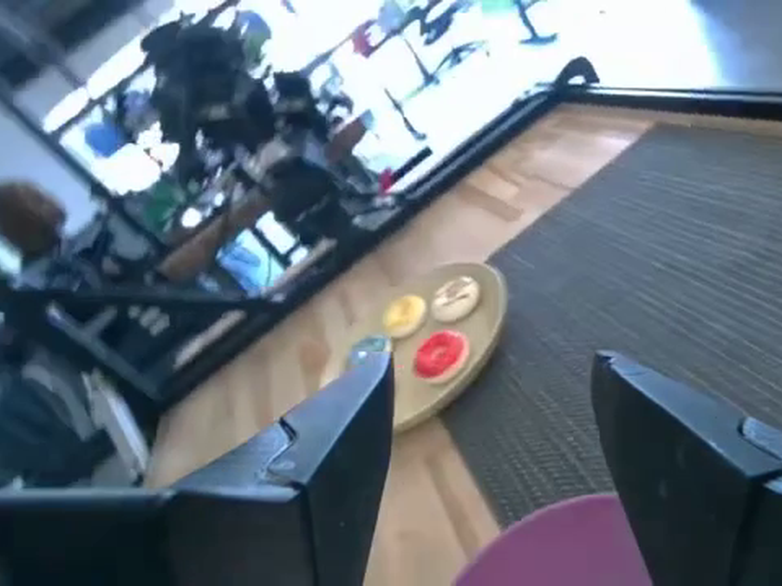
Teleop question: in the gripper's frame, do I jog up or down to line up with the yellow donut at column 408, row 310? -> Down.
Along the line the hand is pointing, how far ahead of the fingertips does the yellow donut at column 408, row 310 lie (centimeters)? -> 39.0 cm.
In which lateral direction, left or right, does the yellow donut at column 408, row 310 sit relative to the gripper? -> Left.
